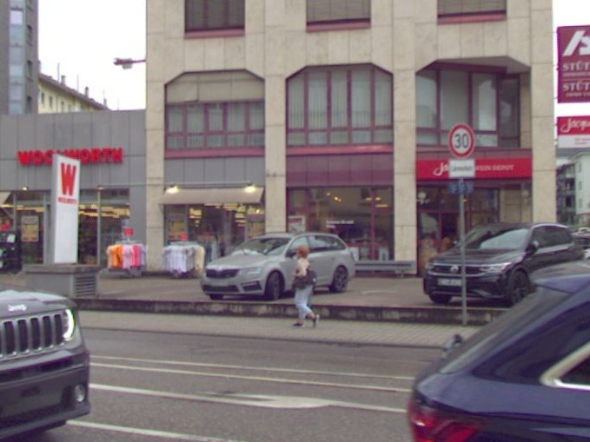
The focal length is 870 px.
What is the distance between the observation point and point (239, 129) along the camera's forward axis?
29.9 metres

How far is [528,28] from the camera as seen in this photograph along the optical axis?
2801 cm

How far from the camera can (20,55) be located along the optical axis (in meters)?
59.8

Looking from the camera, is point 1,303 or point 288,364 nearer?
point 1,303

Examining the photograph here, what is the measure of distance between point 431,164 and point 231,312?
12.5 metres

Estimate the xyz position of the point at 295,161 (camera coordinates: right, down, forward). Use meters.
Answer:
(-0.01, -1.94, 29.03)

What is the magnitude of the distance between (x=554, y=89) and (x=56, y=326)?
25.0 metres

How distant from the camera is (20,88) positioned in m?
59.7

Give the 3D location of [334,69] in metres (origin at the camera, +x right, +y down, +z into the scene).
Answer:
(1.24, -4.90, 29.05)

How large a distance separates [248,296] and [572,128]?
14403 mm

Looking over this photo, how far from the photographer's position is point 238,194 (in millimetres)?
29343

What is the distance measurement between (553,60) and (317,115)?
7635 mm

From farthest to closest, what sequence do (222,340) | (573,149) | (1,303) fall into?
(573,149) > (222,340) > (1,303)

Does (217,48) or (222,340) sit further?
(217,48)

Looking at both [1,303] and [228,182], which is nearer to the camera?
[1,303]

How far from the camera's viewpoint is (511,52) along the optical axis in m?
28.1

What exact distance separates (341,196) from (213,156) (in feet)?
16.6

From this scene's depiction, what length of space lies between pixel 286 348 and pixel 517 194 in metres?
19.2

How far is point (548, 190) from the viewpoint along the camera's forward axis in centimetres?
2775

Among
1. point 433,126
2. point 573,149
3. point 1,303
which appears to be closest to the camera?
point 1,303

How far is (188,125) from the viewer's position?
3020cm

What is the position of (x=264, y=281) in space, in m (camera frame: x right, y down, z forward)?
(-0.67, 1.24, 18.24)

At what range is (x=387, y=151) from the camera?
28.7 m
